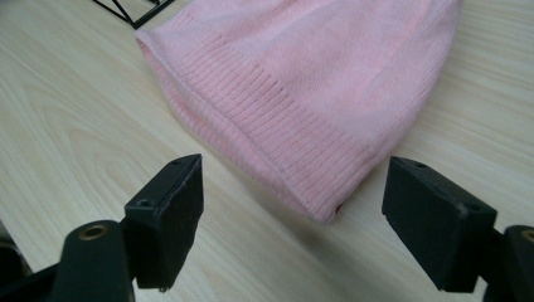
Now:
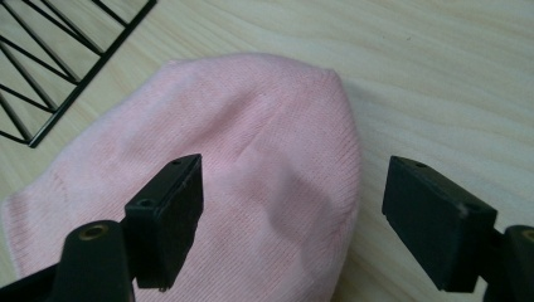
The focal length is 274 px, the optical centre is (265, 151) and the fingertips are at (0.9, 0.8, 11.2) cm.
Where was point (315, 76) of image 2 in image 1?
out of view
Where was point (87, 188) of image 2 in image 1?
[222, 13]
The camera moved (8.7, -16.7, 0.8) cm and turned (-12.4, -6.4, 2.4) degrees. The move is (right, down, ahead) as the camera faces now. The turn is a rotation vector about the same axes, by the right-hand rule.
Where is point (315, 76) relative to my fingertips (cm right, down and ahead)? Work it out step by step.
Same point in image 1: out of view, so can't triangulate
Depth ≈ 12.8 cm
Right of the camera = (x − centre x) × depth ÷ focal length = (315 − 265) × 12.8 ÷ 274 = 2.3 cm
Down from the camera = (y − centre y) × depth ÷ focal length = (76 − 151) × 12.8 ÷ 274 = -3.5 cm
From the fingertips = (right, down, depth) − fingertips = (2.3, -3.5, 12.8) − (0.9, 0.8, 11.2) = (1.4, -4.3, 1.6) cm
Between the fingers? no
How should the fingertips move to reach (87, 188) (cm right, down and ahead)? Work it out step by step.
Same point in image 1: (222, 13)
Lens distortion: small
Without the rotation = (222, 13) rotated by (12.4, 6.4, -2.4) degrees = (241, -68)
Parallax in y = -68 − 188 = -256 px
Pixels from centre = -68 − 151 = -219 px
Depth = (focal length × move down − pixels from centre × move ahead) ÷ parallax = (274 × (-16.7) − (-219) × 0.8) ÷ (-256) = (-4575.8 − (-175.2)) ÷ (-256) = -4400.6 ÷ (-256) = 17.2 cm
Right of the camera = (x − centre x) × depth ÷ focal length = (87 − 265) × 17.2 ÷ 274 = -11.2 cm
Down from the camera = (y − centre y) × depth ÷ focal length = (188 − 151) × 17.2 ÷ 274 = 2.3 cm
From the fingertips = (right, down, depth) − fingertips = (-11.2, 2.3, 17.2) − (0.9, 0.8, 11.2) = (-12.1, 1.5, 6.0) cm
Between the fingers? no
